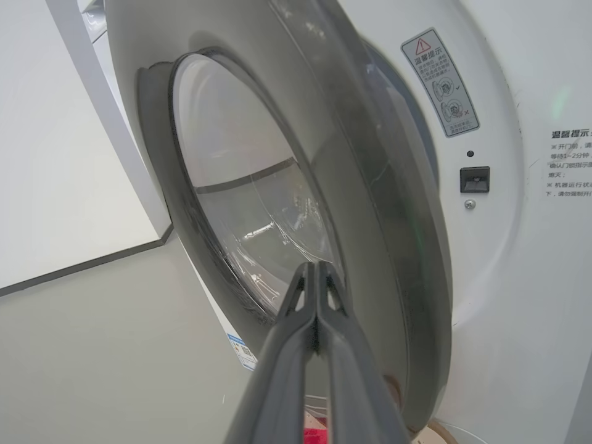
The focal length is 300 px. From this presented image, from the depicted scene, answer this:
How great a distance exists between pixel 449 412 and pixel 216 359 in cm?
58.0

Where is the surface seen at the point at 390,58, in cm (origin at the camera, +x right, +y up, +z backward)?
(7.7, 13.5, -24.4)

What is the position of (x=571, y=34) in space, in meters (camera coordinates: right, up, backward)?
(0.161, 0.110, -0.164)

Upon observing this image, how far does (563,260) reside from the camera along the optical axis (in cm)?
21.7

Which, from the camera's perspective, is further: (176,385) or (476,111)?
(176,385)

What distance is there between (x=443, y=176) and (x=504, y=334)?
0.531 ft

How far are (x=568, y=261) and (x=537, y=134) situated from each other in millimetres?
100

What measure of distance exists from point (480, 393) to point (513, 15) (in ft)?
1.173

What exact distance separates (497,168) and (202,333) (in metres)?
0.861

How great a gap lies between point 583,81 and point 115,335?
1.209 meters

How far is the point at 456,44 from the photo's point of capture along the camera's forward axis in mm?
211

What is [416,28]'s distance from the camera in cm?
22.3

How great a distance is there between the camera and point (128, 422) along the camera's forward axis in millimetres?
674

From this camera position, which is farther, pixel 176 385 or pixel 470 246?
pixel 176 385

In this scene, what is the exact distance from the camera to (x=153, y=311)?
105.6cm

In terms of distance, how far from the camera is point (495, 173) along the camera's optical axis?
23.4cm

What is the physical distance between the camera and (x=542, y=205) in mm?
214

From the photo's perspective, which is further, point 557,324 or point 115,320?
point 115,320

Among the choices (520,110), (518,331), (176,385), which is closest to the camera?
(520,110)

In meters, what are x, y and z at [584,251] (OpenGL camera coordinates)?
(0.208, -0.021, -0.206)

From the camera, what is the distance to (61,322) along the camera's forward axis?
1.161 meters

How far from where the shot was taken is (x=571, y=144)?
186mm

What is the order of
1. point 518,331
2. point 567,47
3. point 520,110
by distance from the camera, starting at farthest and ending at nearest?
point 518,331 > point 520,110 > point 567,47
